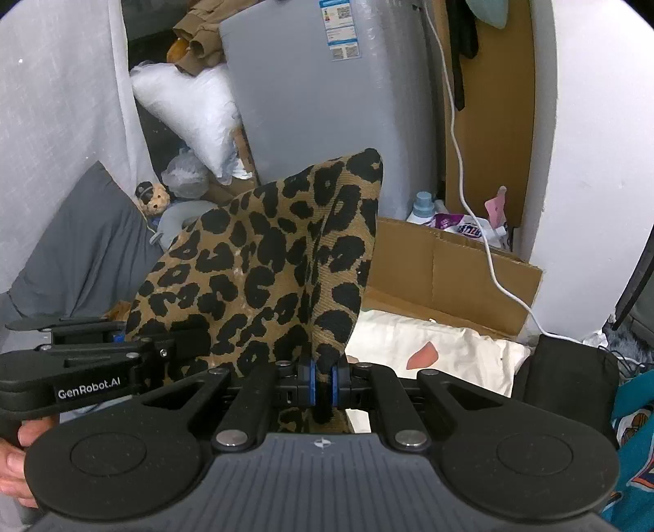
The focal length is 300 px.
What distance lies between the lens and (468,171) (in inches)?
30.67

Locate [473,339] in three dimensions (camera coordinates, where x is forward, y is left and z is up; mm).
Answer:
(638, -340, -135)

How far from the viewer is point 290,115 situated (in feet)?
2.330

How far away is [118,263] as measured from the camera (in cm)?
79.4

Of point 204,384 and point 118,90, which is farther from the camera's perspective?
point 118,90

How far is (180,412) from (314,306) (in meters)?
0.069

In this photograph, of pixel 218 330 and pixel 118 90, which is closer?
pixel 218 330

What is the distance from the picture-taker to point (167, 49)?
0.765 metres

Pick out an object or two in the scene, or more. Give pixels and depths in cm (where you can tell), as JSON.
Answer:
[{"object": "white cable", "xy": [461, 184]}, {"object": "black bag", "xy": [572, 368], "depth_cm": 48.5}, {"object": "white bed sheet", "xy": [442, 344], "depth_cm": 66.9}]

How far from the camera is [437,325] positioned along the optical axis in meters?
0.704

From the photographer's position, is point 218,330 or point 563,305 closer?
point 218,330

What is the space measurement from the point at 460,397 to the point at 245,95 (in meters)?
0.894

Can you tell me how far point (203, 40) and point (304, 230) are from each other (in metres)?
0.853

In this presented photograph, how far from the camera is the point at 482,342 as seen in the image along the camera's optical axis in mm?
625

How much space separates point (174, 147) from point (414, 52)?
843 mm

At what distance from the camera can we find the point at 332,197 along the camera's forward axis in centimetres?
14.4

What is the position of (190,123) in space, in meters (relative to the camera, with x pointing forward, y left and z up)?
(0.778, 0.397, 0.465)

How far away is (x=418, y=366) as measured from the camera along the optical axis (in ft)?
2.124
